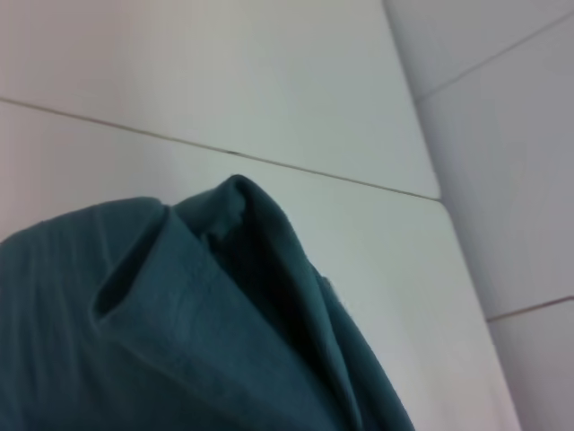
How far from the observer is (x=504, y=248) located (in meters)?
0.836

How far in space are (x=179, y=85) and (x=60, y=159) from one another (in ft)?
0.516

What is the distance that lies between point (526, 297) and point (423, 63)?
41.6cm

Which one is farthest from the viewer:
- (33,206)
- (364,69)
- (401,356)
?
(364,69)

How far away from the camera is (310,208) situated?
58.8 centimetres

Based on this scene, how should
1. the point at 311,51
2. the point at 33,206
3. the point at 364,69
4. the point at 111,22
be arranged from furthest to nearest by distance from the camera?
the point at 364,69, the point at 311,51, the point at 111,22, the point at 33,206

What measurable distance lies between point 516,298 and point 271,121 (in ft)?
1.591

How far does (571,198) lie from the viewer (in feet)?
2.552

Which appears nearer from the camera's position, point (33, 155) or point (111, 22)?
point (33, 155)

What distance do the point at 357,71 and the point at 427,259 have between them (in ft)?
0.964

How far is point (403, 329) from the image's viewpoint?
0.638m

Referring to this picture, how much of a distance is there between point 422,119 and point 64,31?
647 mm

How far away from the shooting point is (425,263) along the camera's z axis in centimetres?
74.4

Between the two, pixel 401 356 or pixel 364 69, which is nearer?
pixel 401 356

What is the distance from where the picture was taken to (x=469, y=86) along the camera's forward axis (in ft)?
2.884

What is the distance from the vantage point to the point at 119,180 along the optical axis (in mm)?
413

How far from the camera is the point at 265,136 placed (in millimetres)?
574

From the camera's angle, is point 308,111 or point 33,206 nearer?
point 33,206

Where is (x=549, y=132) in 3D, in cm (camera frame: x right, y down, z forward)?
(38.7, -12.6, 79.9)

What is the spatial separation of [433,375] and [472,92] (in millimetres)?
465

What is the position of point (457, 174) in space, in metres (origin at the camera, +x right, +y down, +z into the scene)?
(0.284, -0.072, 0.885)

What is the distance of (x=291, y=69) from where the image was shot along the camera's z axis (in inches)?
26.20

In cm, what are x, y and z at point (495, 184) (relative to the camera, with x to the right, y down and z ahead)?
(32.9, -5.3, 84.6)
